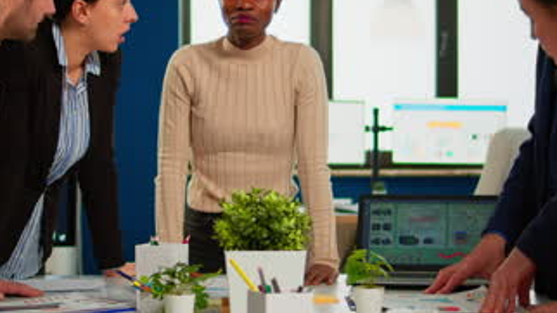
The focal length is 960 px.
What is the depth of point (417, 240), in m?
2.076
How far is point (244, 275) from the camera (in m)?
1.458
